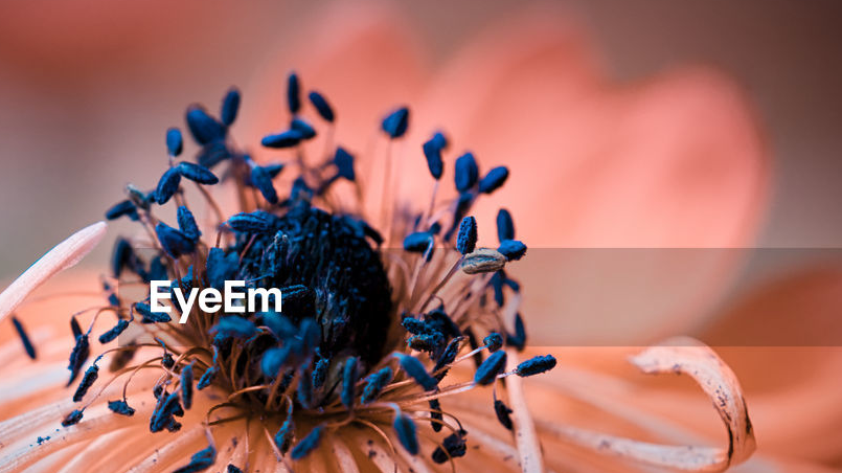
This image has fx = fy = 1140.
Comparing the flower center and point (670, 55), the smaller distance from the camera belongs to the flower center.
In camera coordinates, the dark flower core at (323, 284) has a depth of 59 millimeters.
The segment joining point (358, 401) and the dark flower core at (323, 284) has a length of 7 millimeters.
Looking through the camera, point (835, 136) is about 85 millimeters away.
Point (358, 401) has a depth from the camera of 57 millimeters.
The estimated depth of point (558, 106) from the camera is 89 millimeters.
